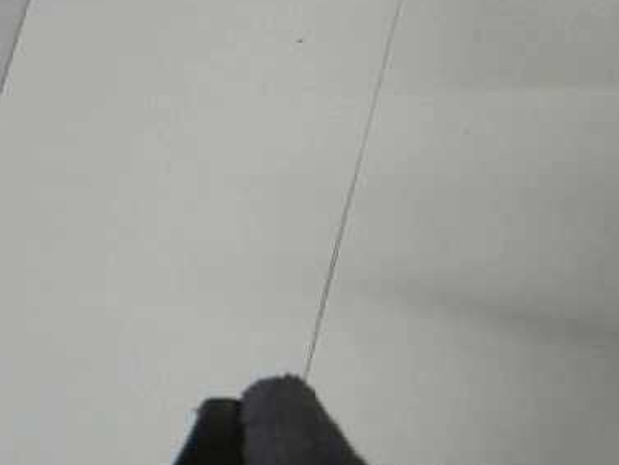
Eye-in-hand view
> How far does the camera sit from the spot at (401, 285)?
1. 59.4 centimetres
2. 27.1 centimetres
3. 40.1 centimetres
1
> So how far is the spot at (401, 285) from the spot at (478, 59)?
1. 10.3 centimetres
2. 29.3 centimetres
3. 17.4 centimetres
3
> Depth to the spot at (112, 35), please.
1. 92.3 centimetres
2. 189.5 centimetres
1
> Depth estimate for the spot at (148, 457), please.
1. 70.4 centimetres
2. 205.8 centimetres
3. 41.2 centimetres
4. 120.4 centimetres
1
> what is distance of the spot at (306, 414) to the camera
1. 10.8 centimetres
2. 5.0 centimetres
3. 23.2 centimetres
1
